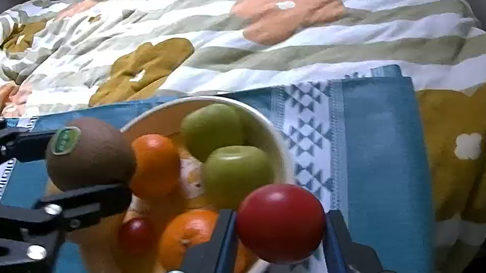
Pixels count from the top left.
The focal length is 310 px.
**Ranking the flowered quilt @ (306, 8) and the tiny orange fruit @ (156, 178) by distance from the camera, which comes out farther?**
That's the flowered quilt.

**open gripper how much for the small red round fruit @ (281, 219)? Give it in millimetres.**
Looks like 32 millimetres.

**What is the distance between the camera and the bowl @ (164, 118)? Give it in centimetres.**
29.7 centimetres from the camera.

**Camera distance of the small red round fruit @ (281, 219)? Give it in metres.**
The camera is 0.106 metres from the small red round fruit @ (281, 219).

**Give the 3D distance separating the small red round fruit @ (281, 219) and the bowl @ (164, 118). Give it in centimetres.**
About 22.8 centimetres apart.

